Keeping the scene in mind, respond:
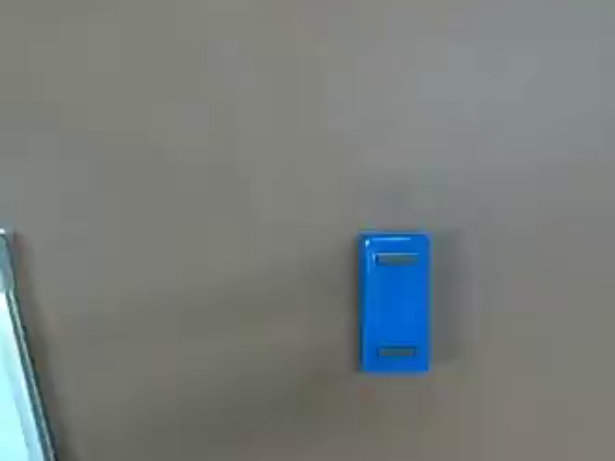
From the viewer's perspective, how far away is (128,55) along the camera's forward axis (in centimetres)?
59.5

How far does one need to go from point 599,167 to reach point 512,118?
0.08 metres

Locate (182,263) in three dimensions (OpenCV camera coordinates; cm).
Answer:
(-9.9, 2.7, 60.3)

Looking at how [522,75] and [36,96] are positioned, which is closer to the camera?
[522,75]

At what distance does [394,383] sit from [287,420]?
94 millimetres

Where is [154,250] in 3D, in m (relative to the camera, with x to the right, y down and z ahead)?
(-0.122, 0.016, 0.605)

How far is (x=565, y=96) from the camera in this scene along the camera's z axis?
553 millimetres

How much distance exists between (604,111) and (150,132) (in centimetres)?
35.9

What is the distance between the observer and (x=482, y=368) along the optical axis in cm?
57.8

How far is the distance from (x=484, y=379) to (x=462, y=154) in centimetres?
18.4

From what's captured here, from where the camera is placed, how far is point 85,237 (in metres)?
0.61

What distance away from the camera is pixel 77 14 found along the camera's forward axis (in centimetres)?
59.8

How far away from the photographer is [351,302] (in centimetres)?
58.7

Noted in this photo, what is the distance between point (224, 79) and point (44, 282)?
0.22 meters

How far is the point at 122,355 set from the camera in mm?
615

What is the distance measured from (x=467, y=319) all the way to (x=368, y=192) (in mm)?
130

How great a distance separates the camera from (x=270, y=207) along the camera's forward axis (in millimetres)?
590

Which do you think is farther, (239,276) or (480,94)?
(239,276)

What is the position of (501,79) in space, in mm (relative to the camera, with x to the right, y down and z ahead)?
(152, -118, 558)

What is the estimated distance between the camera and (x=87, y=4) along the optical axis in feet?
1.96

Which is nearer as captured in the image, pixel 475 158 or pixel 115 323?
pixel 475 158
